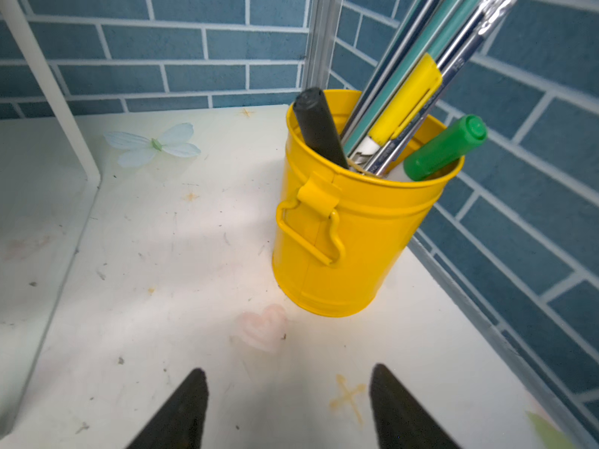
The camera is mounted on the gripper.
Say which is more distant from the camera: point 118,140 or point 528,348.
Point 118,140

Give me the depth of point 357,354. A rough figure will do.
Around 18 cm

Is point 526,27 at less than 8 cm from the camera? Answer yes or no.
No

